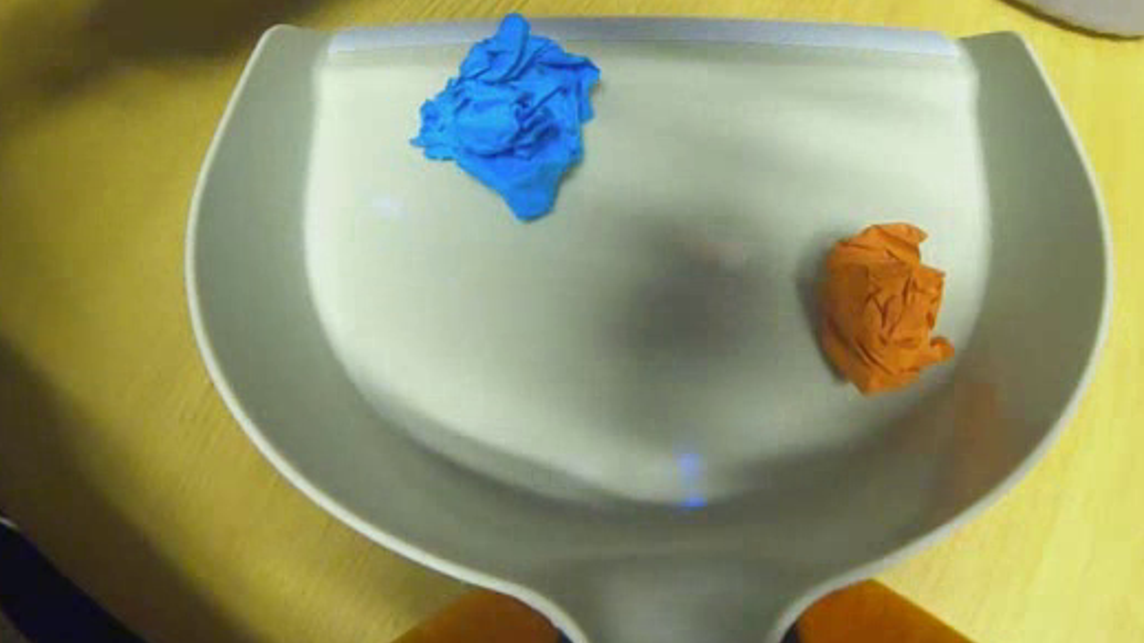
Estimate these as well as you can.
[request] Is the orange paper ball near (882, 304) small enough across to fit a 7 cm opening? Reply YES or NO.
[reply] YES
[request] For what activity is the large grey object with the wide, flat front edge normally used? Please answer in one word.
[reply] Cleaning
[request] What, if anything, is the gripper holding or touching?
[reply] Apparently the dustpan's handle
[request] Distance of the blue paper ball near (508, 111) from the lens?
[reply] Depth: 16.0 cm.
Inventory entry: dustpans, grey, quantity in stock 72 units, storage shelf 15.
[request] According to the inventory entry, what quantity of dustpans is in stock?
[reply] The quantity of dustpans in stock is 72 units.
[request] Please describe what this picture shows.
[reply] The picture shows a grey dustpan containing a crumpled blue piece of paper and a crumpled orange piece of paper, resting on a yellowish wood-grain surface, with orange gripper fingers at the bottom edge.
